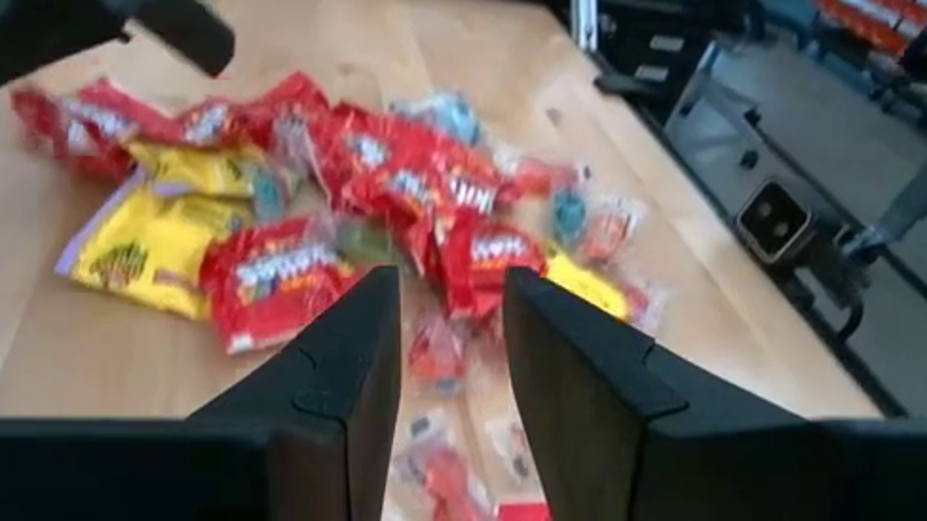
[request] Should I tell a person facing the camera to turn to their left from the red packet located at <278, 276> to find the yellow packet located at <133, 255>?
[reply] no
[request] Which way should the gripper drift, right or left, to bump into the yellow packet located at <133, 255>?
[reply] left
